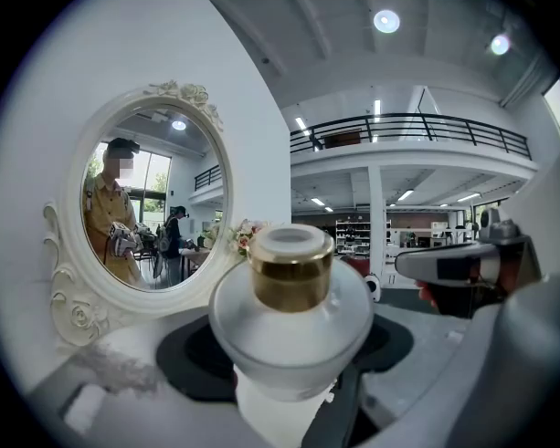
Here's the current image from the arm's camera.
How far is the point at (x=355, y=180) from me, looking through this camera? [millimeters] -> 3041
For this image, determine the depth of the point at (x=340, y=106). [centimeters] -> 349.2
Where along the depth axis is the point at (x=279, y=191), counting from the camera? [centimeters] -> 90.0
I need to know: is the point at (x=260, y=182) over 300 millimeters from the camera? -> Yes.
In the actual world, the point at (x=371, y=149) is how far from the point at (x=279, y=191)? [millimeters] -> 2392
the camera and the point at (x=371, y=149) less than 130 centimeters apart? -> No.
